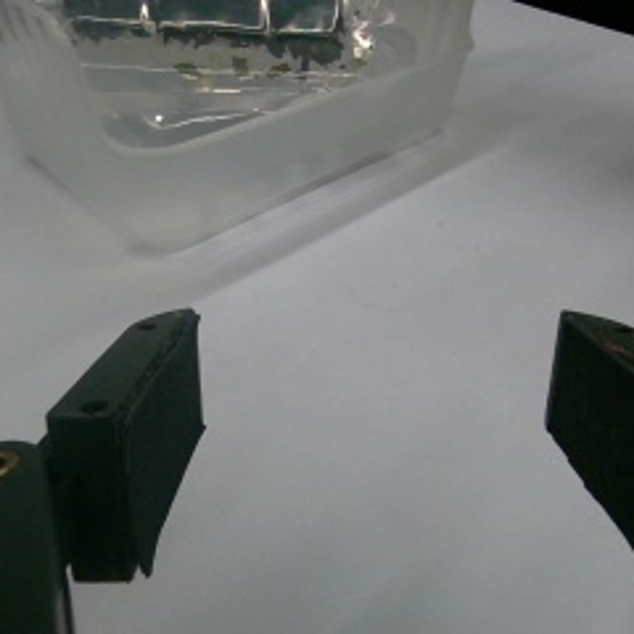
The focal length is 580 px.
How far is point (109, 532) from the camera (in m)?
0.069
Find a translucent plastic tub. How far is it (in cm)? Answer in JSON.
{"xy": [194, 104], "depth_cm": 34.9}
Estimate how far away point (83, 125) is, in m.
0.207
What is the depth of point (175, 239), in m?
0.246
